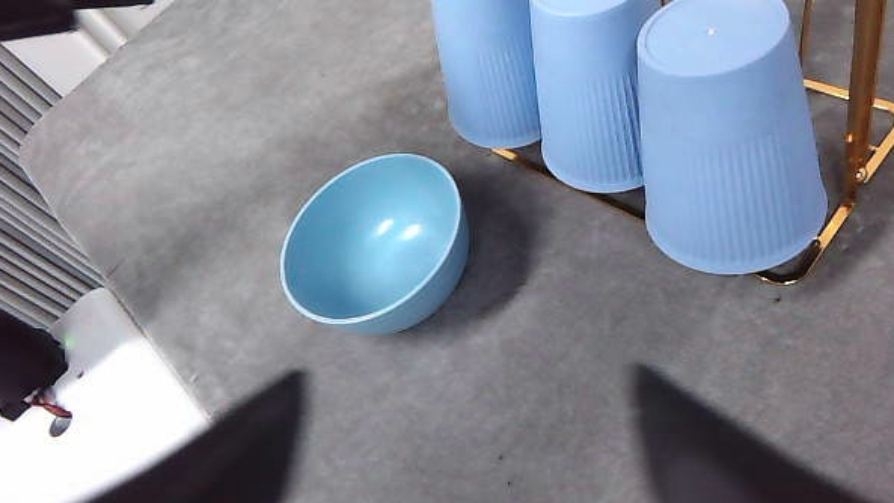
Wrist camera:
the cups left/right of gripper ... right
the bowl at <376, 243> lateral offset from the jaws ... left 0.061 metres
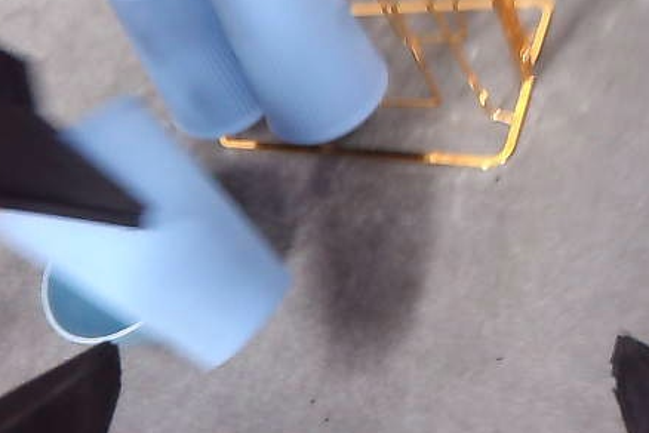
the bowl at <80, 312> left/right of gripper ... left
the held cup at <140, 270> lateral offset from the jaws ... left 0.082 metres
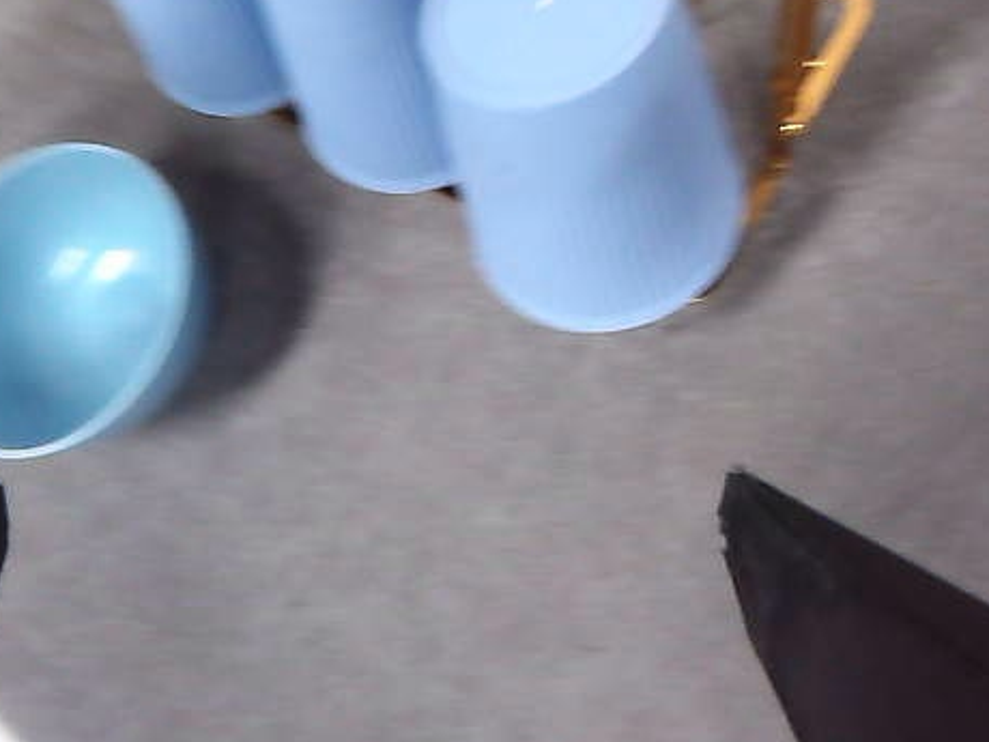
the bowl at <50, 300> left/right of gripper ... left
